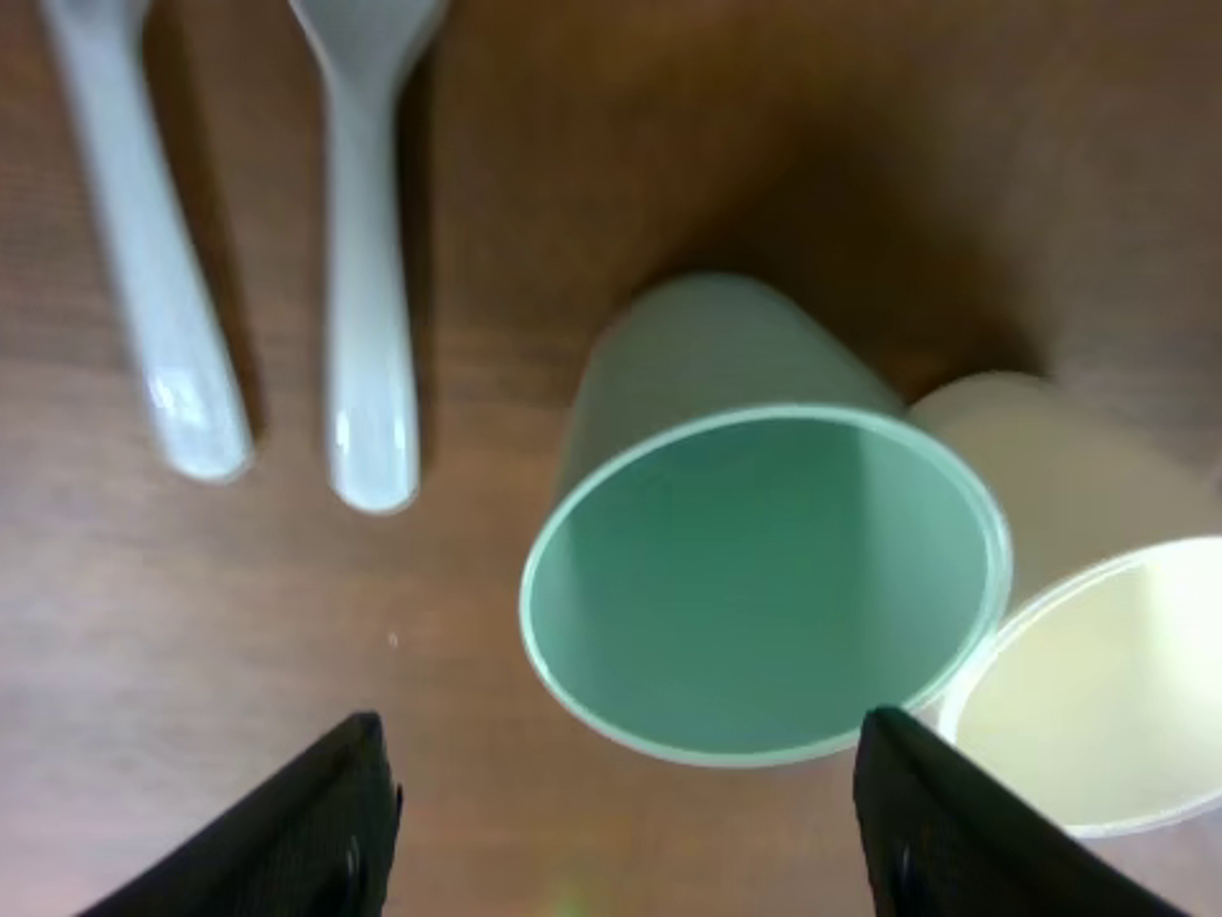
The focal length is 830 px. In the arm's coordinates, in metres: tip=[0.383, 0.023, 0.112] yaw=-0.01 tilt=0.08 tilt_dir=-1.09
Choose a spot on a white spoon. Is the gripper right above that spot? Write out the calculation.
White spoon: pixel (380, 444)
Spot straight below the gripper: (614, 360)
Gap right in the image ~ -0.059 m
Gap up in the image ~ -0.023 m
Image right, in the arm's axes = (cos(yaw), sin(yaw)) = (cos(-0.01), sin(-0.01)) = (1.000, -0.010)
Image up, in the arm's axes = (-sin(yaw), cos(yaw)) = (0.010, 1.000)
Move = gap right * image right + gap up * image up = -0.059 * (1.000, -0.010) + (-0.023) * (0.010, 1.000) = (-0.059, -0.022) m
Goal = tip + move = (0.383, 0.023) + (-0.059, -0.022) = (0.324, 0.001) m
Distance to move = sqrt((-0.059)**2 + (-0.022)**2) = 0.063 m
Lined up (within 0.02 m)? 0.063 >= 0.02, so no
